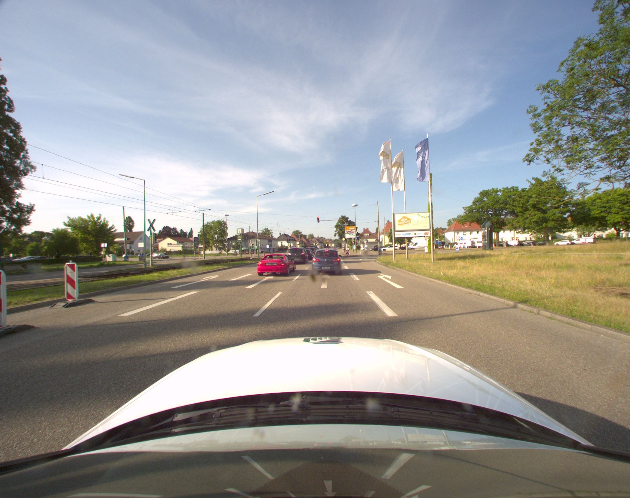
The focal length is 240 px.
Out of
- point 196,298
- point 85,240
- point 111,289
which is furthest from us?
point 85,240

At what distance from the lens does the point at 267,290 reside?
8.47 m

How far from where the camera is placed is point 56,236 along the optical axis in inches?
1706

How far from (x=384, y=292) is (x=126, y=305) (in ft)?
25.3

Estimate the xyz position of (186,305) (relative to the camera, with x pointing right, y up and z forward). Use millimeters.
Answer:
(-3563, -1539, 6319)

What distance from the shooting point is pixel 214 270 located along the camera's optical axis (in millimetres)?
16204

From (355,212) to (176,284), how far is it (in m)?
53.5

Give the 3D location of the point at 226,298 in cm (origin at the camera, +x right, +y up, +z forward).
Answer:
(-286, -154, 723)

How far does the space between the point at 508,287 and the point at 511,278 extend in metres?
3.40

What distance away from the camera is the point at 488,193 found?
52798mm

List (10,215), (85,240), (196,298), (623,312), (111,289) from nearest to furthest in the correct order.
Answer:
1. (623,312)
2. (196,298)
3. (111,289)
4. (10,215)
5. (85,240)

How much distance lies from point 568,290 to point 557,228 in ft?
128

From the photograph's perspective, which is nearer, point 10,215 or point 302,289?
point 302,289

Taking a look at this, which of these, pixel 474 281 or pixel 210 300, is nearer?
pixel 210 300

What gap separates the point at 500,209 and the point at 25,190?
81754 mm

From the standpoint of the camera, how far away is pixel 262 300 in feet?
22.5

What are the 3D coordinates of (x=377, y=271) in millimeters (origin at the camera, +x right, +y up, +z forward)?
(3770, -1500, 15309)

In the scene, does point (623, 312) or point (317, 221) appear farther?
point (317, 221)

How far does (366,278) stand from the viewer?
1160 cm

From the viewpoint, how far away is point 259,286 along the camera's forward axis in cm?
953

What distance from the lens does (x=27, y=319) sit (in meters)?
4.56

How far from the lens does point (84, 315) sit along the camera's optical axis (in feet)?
18.1

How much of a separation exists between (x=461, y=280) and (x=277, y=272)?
8.53 metres
